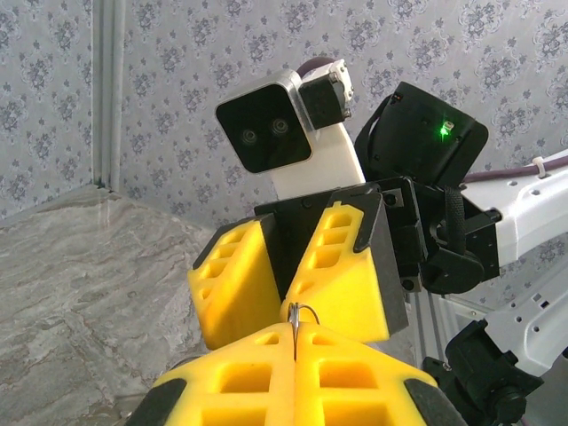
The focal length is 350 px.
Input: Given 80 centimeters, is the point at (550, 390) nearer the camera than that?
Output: yes
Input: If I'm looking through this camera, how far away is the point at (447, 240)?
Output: about 25.1 centimeters
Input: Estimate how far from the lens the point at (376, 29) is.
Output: about 58.6 centimeters
